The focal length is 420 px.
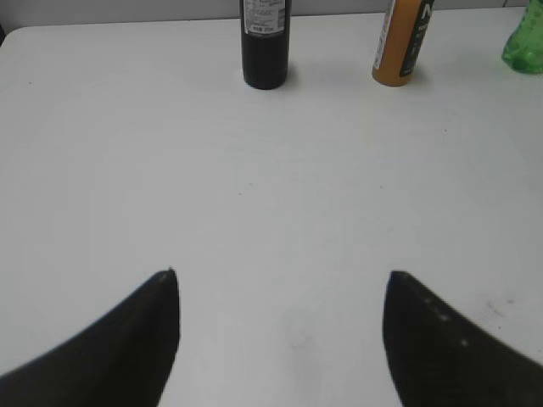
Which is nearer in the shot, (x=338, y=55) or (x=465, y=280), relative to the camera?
(x=465, y=280)

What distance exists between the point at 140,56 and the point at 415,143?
406mm

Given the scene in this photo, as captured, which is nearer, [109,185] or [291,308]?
[291,308]

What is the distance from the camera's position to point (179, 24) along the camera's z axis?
0.673m

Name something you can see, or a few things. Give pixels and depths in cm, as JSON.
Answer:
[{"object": "wine bottle", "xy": [267, 43], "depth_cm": 51.4}, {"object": "NFC orange juice", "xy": [405, 41], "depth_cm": 52.2}]

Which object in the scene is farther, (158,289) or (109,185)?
(109,185)

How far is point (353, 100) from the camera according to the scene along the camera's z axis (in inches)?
21.97

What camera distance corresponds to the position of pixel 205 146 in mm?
494

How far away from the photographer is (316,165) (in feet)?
1.565

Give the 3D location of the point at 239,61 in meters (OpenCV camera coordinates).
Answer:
(-0.051, -0.191, 0.611)

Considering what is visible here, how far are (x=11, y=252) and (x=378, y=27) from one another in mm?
600

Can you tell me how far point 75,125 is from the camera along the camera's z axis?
51.0 centimetres

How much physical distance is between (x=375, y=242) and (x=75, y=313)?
0.915ft

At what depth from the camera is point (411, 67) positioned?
56.0 cm

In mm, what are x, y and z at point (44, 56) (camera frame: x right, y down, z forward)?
(-329, -194, 602)

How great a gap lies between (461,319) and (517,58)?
63.0 cm

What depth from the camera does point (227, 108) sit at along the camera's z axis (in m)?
0.541

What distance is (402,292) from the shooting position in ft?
0.344
